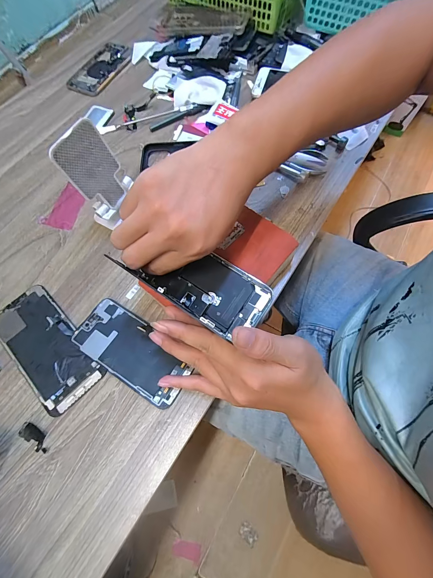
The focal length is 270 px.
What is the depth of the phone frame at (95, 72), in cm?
52.1
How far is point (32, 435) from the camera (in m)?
0.285
